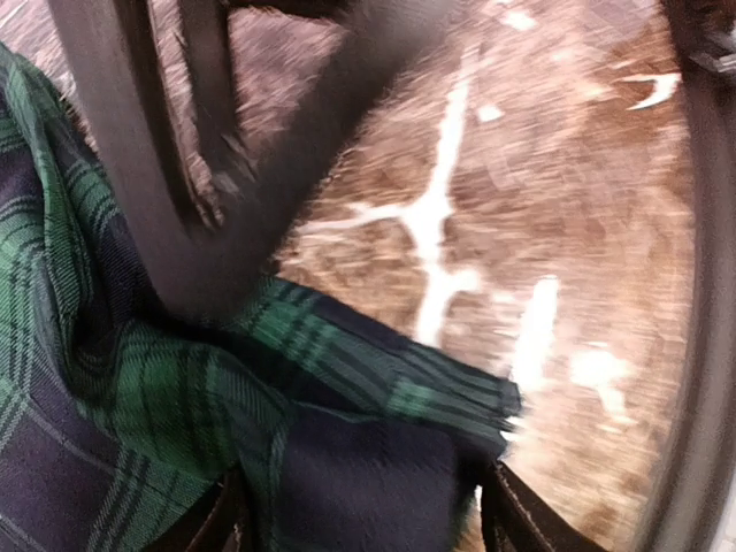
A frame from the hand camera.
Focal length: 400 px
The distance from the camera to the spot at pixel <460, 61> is 16.1 cm.
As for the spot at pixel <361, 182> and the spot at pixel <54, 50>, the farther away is the spot at pixel <54, 50>.
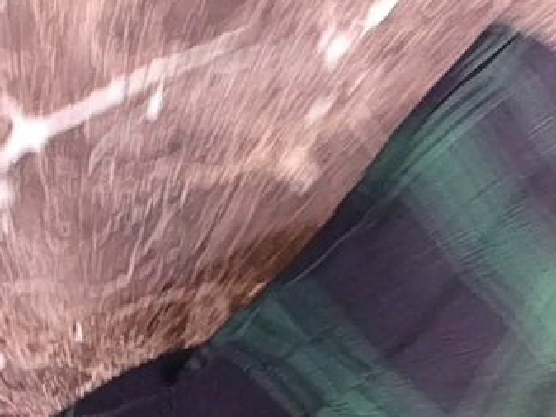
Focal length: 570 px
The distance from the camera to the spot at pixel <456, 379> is 17.8 cm.
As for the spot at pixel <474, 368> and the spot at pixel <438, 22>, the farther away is the spot at pixel <438, 22>.
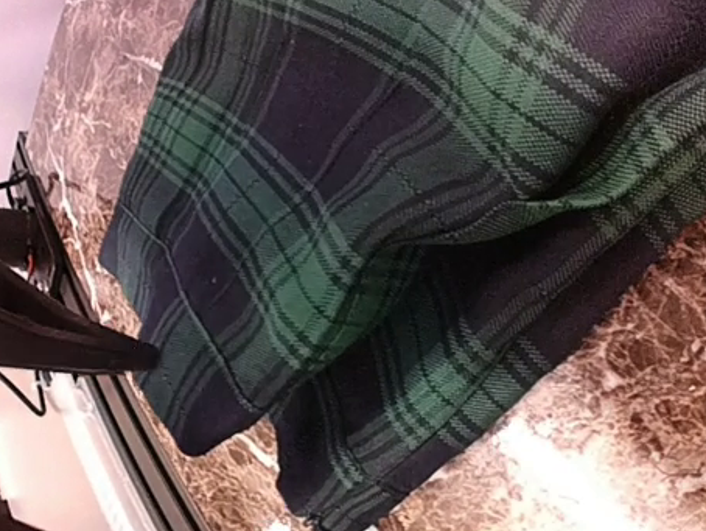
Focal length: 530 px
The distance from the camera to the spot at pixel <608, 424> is 13.2 cm.
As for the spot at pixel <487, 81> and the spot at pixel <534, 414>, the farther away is the spot at pixel <534, 414>.
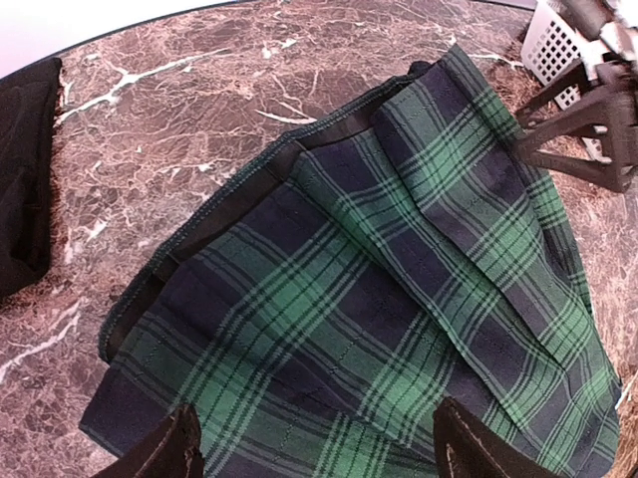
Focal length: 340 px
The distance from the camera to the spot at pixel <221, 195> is 20.9 cm.
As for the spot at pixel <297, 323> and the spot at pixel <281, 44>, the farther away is the spot at pixel <281, 44>.
